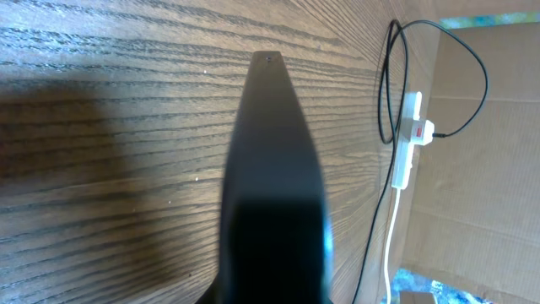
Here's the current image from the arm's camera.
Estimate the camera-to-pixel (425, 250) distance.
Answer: Approx. 36.0 inches.
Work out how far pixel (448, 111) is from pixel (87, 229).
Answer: Approx. 39.3 inches.
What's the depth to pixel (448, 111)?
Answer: Approx. 33.9 inches.
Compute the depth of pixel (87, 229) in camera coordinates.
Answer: Approx. 4.4 inches.
